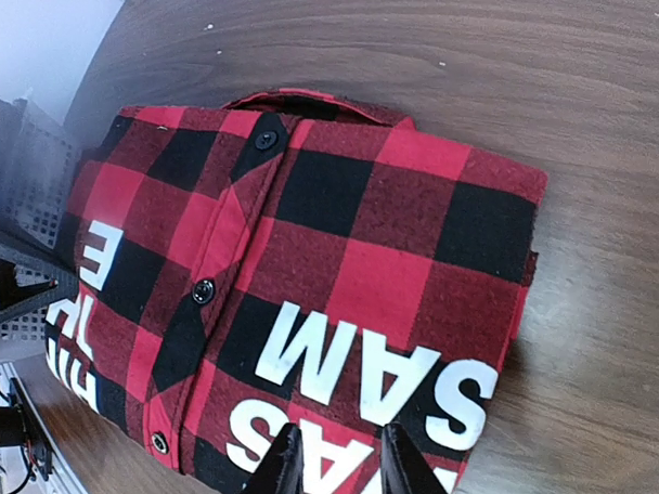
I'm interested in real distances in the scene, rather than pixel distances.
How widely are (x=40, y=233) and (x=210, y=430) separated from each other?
35.4cm

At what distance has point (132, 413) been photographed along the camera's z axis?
0.167 m

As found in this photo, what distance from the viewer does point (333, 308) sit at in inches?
6.05

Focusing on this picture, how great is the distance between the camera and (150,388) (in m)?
0.164

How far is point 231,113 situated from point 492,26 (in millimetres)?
166

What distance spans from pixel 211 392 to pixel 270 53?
0.243m

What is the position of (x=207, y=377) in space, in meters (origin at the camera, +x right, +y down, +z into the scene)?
(-0.058, 0.061, 0.160)

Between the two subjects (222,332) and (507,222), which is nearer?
(507,222)

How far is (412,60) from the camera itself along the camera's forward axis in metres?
0.200

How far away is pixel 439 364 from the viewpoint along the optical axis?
0.440 ft

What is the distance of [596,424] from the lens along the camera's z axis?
0.399ft

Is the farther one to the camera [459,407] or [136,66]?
[136,66]

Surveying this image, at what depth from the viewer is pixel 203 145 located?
19.6 cm

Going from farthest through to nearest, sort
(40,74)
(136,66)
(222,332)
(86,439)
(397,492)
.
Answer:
(40,74), (136,66), (86,439), (222,332), (397,492)

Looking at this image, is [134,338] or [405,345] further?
[134,338]

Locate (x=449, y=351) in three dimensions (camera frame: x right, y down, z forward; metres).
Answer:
(0.047, 0.041, 0.134)

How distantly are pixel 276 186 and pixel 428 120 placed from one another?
0.090 metres

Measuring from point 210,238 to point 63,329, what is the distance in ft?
0.440

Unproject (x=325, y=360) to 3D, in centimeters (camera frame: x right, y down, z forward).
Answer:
(-0.2, 4.7, 14.8)

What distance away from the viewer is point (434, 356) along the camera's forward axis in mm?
135

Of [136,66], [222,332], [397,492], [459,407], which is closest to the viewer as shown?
[397,492]

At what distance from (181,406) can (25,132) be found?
1.233 feet

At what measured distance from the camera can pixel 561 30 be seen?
0.517 feet
